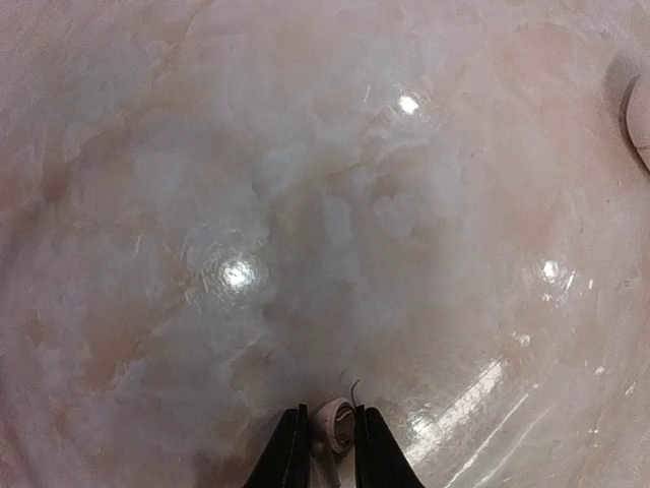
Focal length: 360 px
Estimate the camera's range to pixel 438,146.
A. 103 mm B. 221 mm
A
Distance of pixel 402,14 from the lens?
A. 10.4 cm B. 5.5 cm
A
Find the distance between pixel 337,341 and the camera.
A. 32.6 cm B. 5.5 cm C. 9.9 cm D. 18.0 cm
C
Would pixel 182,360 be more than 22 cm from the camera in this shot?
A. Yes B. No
B
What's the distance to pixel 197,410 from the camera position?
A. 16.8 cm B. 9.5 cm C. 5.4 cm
B
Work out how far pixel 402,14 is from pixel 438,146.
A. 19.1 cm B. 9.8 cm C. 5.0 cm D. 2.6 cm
C
